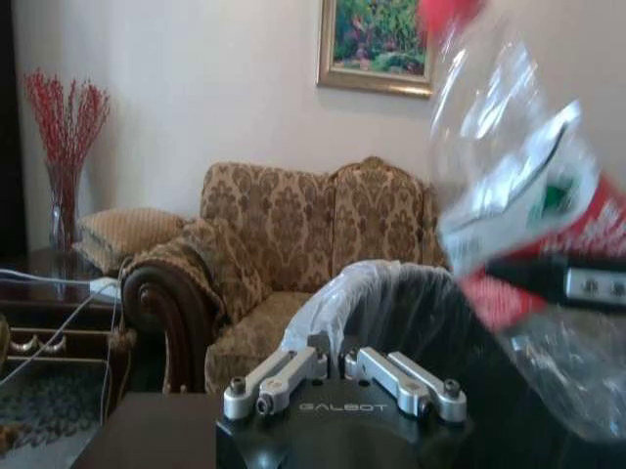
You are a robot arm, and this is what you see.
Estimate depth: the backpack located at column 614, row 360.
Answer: backpack not visible
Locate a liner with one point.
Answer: column 328, row 304
